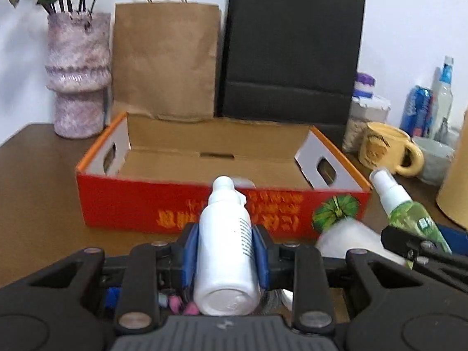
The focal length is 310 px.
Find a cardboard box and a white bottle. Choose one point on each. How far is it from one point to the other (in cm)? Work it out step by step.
Cardboard box: pixel (171, 159), depth ~ 51.4 cm
White bottle: pixel (226, 288), depth ~ 10.8 cm
Difference in the image plane ~ 10.2 cm
Depth difference = 51.4 - 10.8 = 40.6 cm
Straight-line distance = sqrt(difference in the image plane**2 + depth difference**2) = sqrt(10.2**2 + 40.6**2) = 41.9 cm
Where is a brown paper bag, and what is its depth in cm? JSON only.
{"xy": [165, 44], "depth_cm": 55.2}
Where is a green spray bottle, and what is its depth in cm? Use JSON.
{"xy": [405, 213], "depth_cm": 19.7}
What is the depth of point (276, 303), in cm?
21.8
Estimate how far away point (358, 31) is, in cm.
52.3
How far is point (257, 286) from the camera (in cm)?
11.3
